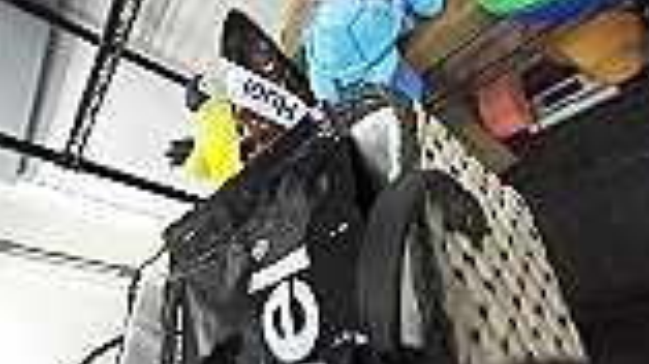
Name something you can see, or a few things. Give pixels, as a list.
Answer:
- woven beige basket (502, 283)

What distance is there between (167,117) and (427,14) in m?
0.89

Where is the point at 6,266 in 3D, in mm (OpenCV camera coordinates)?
(-2076, 553, 2301)

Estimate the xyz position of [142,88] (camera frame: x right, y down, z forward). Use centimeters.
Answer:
(-52.1, -26.6, 103.0)

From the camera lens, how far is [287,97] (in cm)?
63.5

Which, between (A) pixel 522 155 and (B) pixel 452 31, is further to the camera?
(A) pixel 522 155

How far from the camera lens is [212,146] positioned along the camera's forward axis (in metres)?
0.71

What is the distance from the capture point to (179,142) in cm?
81.5

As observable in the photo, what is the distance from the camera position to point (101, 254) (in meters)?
2.63

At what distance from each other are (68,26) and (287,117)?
1.854 feet

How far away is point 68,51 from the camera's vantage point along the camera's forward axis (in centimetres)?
89.2

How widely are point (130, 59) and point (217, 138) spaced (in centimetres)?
35.4

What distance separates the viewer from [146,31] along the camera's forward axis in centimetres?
84.3

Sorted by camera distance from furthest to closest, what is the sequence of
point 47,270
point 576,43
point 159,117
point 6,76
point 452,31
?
1. point 47,270
2. point 159,117
3. point 6,76
4. point 576,43
5. point 452,31

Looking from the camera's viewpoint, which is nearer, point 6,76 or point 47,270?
point 6,76

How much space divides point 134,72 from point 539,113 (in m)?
1.12

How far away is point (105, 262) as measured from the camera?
2701 millimetres

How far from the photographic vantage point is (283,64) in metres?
0.67
